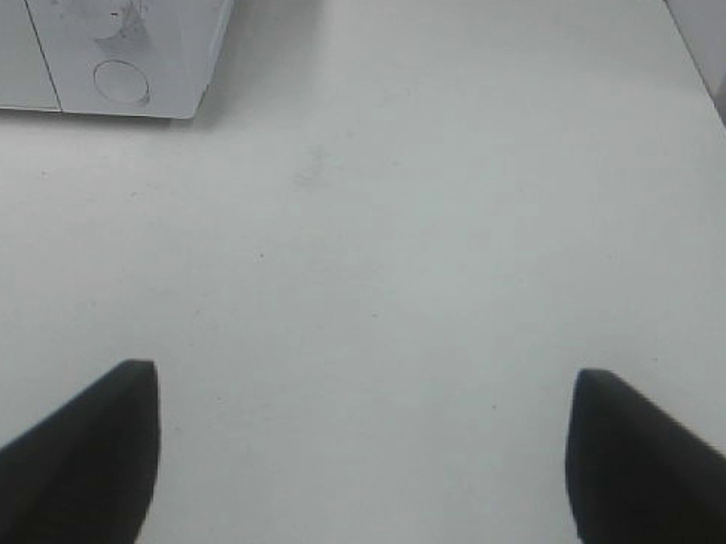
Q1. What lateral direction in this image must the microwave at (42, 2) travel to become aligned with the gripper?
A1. right

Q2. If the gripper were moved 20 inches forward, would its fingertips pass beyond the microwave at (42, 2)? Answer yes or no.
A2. Yes.

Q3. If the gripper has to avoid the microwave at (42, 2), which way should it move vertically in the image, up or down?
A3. down

